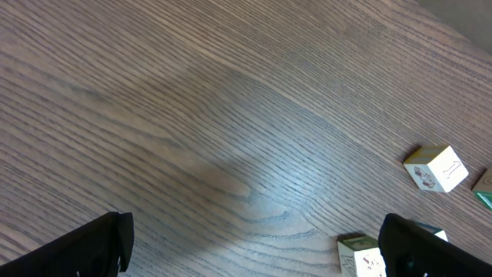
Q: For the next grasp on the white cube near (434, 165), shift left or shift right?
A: Pretty sure it's right.
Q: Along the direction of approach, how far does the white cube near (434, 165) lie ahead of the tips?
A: 110 millimetres along the approach axis.
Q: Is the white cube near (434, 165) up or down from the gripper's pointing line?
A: The gripper should go down.
